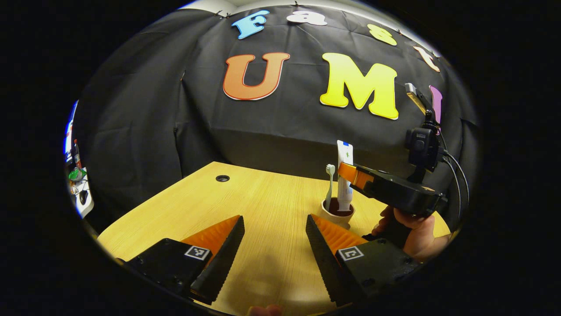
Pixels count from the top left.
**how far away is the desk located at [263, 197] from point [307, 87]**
0.456 m

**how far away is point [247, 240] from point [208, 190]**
0.223 m

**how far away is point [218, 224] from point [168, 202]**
0.292 m

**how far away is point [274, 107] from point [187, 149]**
0.479 m

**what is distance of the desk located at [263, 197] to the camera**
0.388 m

